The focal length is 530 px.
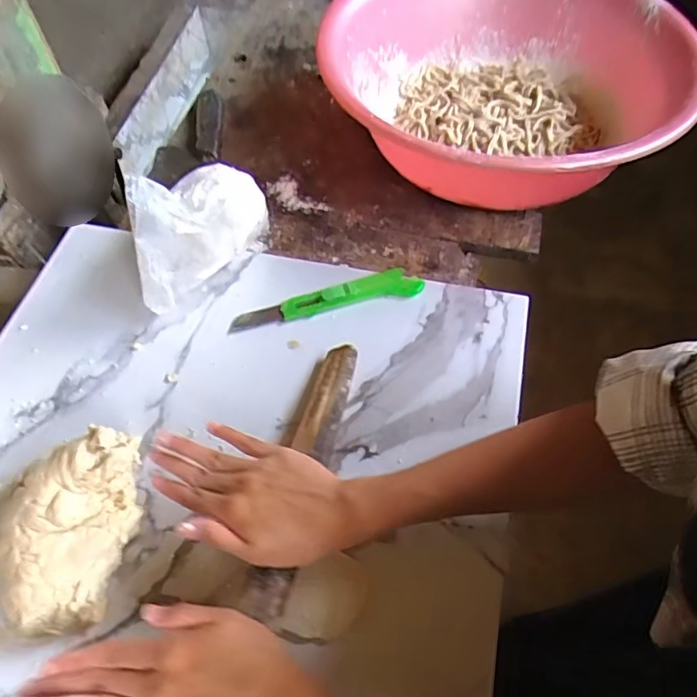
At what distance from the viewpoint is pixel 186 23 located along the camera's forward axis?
7.048ft

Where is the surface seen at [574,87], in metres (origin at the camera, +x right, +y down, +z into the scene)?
(0.306, -0.349, 0.718)

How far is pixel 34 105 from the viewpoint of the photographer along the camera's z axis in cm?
89.0

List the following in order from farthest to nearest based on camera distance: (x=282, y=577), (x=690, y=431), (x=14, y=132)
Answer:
(x=14, y=132) > (x=282, y=577) > (x=690, y=431)

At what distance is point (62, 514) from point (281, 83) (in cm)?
59.7

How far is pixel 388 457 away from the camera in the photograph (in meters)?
0.449

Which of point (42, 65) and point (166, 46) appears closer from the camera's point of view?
point (42, 65)

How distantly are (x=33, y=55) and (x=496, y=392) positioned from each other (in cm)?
93.0

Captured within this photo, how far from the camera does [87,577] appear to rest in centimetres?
38.2

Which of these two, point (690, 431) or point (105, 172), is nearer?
point (690, 431)

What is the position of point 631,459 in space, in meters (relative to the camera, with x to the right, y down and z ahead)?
(0.177, 0.069, 0.312)

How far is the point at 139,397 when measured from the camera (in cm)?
49.6

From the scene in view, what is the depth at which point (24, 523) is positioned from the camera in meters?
0.378

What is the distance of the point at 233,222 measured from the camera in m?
0.539

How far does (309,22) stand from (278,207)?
371mm

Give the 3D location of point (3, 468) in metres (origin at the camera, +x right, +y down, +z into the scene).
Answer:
(-0.290, 0.103, 0.467)

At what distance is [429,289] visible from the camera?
0.542 metres

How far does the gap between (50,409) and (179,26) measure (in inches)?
80.93

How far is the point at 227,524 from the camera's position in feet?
1.189

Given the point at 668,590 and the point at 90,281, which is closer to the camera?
the point at 668,590

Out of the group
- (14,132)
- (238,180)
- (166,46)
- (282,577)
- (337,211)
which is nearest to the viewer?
(282,577)

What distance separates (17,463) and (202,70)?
2.149m

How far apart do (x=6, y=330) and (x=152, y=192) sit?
220 millimetres
